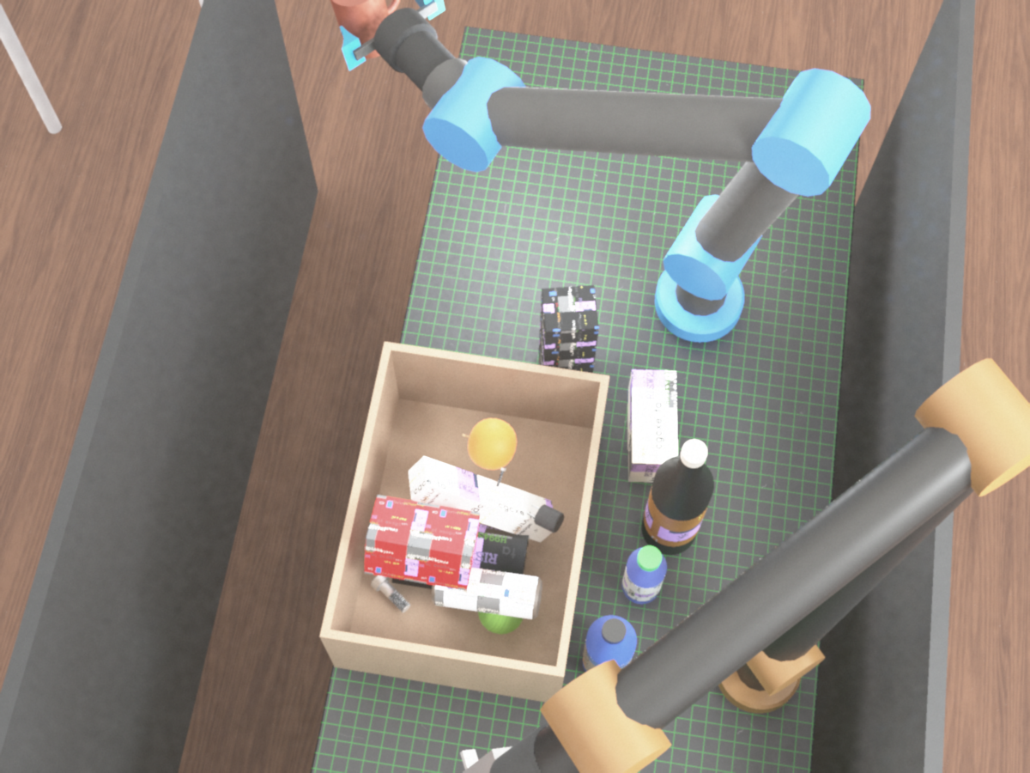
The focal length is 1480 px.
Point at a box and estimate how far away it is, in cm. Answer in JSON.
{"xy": [421, 542], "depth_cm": 180.7}
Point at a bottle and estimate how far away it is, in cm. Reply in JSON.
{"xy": [644, 575], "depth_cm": 189.2}
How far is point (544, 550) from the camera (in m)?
2.016
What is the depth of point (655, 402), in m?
2.023
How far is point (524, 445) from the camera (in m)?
2.075
